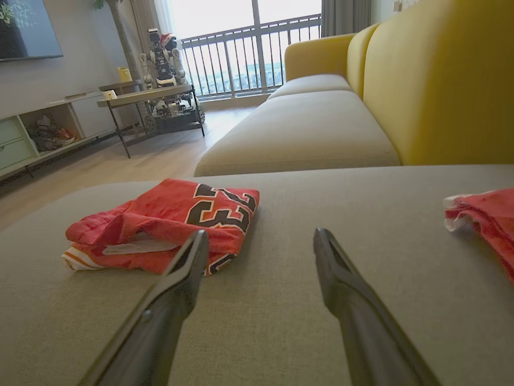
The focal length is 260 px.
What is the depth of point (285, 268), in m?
0.26
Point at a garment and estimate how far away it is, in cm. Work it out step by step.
Pixel: (183, 207)
Edges: (75, 222), (247, 229)
Size in pixels = √((247 − 75)² + (229 − 222)²) = 172 px
Actual size ≈ 19.3 cm
Distance = focal length × actual size ÷ size in pixels = 260 × 19.3 ÷ 172 = 29.2 cm
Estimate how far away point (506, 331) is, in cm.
18.1
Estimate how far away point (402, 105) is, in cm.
68.2
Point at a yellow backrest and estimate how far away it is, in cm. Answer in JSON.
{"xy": [481, 90], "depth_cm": 48.1}
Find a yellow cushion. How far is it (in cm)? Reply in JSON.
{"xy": [356, 73], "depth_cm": 162.5}
